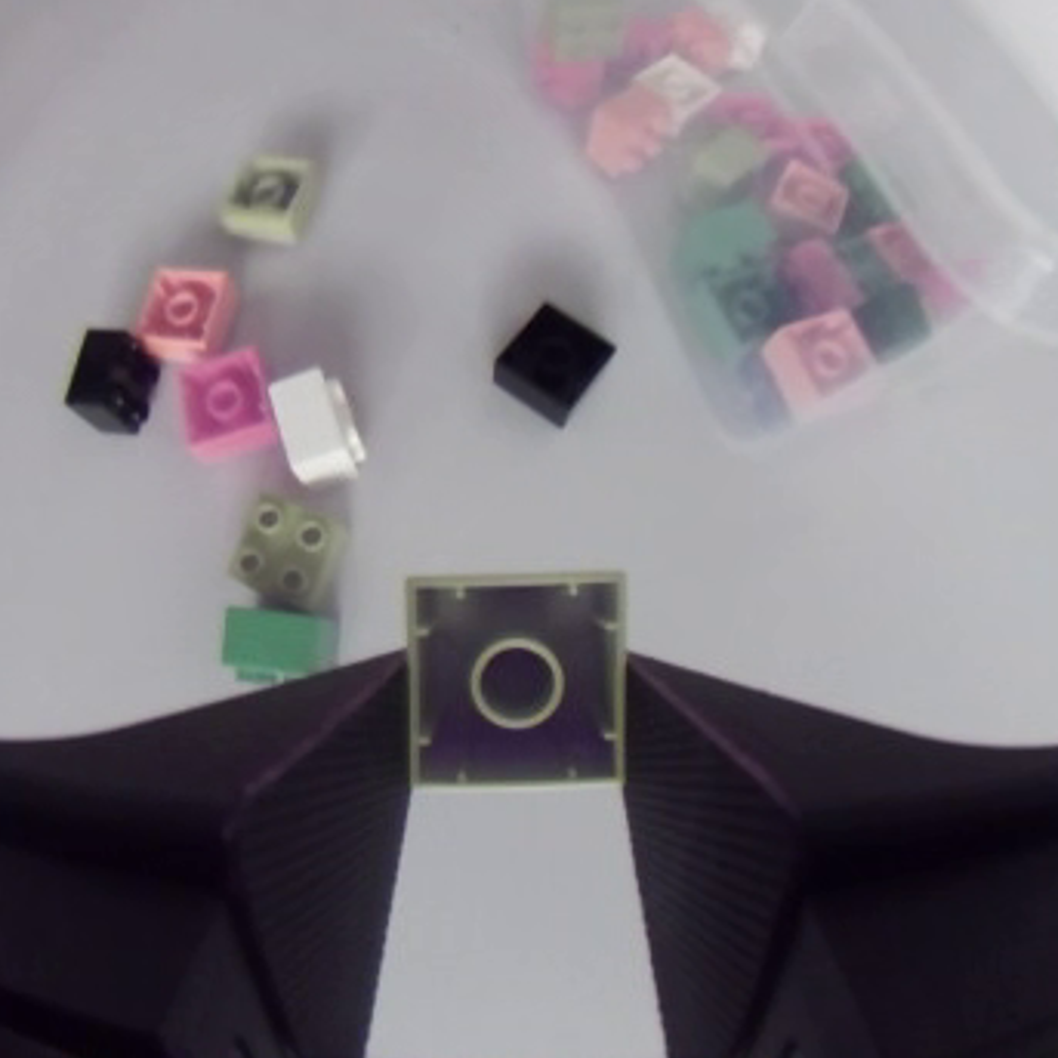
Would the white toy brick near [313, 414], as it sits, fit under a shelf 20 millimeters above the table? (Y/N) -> N
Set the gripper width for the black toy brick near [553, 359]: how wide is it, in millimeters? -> 31
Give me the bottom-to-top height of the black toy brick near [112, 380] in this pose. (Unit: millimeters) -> 31
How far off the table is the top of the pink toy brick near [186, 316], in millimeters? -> 22
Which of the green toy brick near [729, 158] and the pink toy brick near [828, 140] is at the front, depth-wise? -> pink toy brick
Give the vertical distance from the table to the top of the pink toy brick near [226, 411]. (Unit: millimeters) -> 22
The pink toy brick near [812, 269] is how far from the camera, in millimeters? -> 164
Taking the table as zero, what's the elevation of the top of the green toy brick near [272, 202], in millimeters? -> 16
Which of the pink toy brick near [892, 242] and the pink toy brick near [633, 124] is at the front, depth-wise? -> pink toy brick near [892, 242]
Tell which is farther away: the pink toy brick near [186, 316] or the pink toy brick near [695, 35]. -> pink toy brick near [186, 316]
